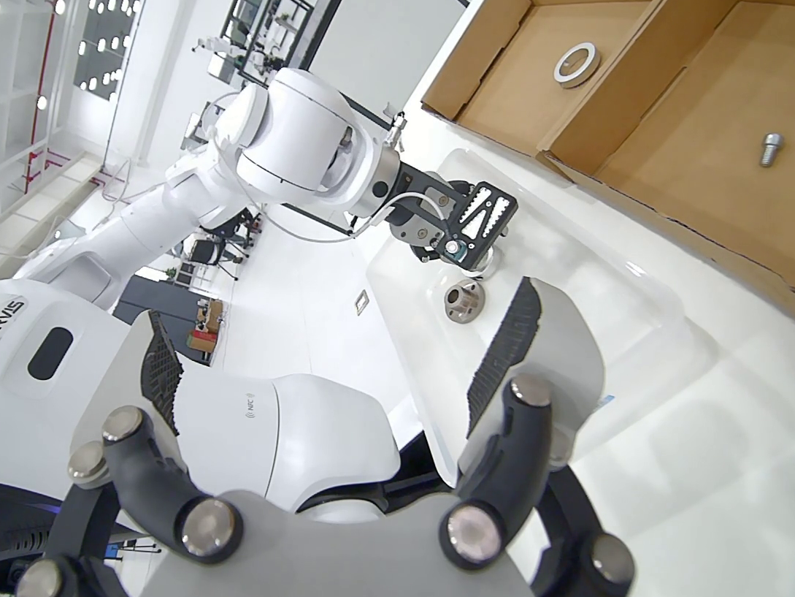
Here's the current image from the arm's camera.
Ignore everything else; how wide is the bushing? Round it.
That'd be about 5 cm.
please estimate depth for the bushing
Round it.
The bushing sits about 41 cm away.
